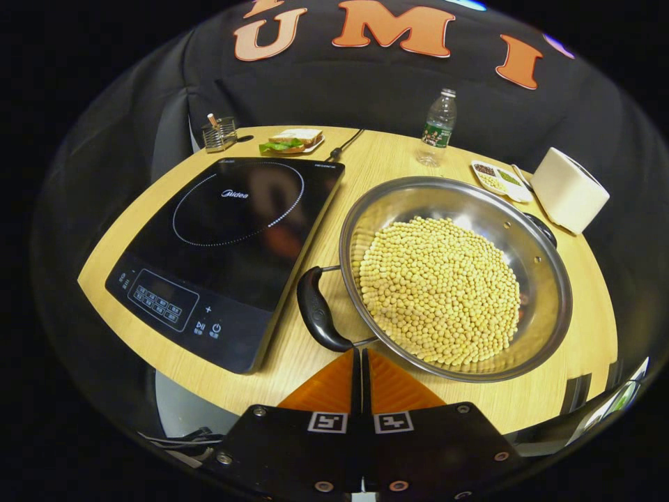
**Question:** The pot located at [454, 276] and the divided dish located at [496, 178]: distance? Measure in centimetres. Roughly is fine. Answer in a sentence.
**Answer:** A string stretched from the pot located at [454, 276] to the divided dish located at [496, 178] would measure 38 cm.

**Question:** The cooktop located at [224, 243] and the plate located at [313, 147]: distance? Measure in centimetres. Roughly is fine. Answer in a sentence.
**Answer:** A string stretched from the cooktop located at [224, 243] to the plate located at [313, 147] would measure 36 cm.

**Question:** The point at [511, 243] and the point at [288, 270]: distance? Measure in centimetres. Roughly is fine. Answer in a sentence.
**Answer:** A string stretched from the point at [511, 243] to the point at [288, 270] would measure 30 cm.

